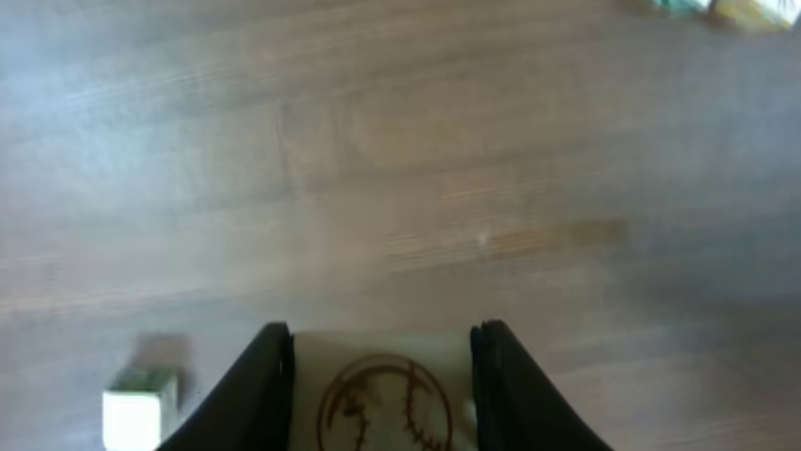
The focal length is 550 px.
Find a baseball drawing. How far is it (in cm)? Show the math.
Position in the image: (384, 419)
Edges: (319, 407), (449, 407)
Size in pixels = 449 - 319 = 130 px
True size ≈ 2.0 cm
Distance = focal length · true size / size in pixels = 550 · 2.0 / 130 = 8.5 cm
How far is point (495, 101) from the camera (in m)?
0.305
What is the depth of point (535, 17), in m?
0.301
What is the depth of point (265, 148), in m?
0.301
